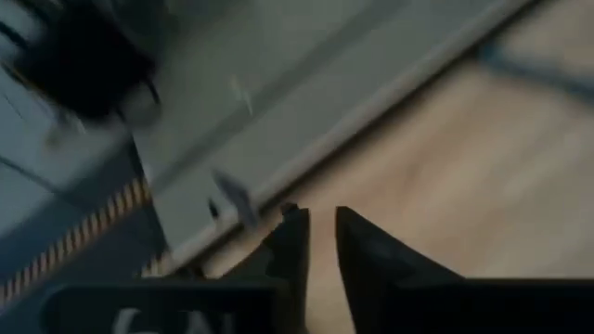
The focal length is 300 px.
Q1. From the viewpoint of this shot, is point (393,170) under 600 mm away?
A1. yep

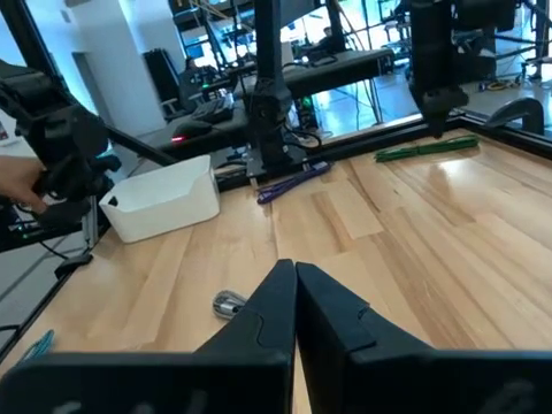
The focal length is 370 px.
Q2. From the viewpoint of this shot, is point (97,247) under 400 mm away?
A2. nope

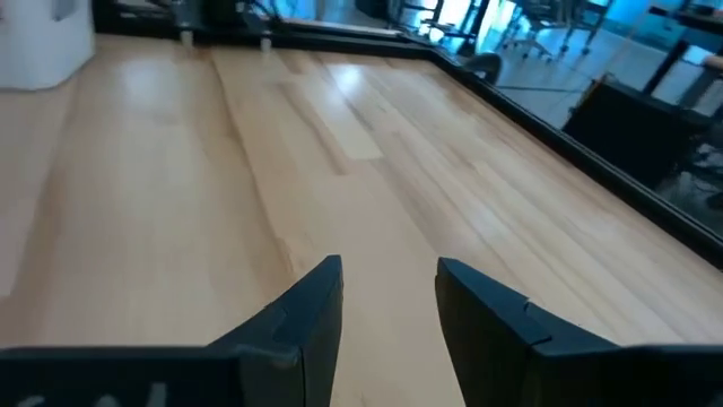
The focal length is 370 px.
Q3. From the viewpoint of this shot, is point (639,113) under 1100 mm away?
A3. nope

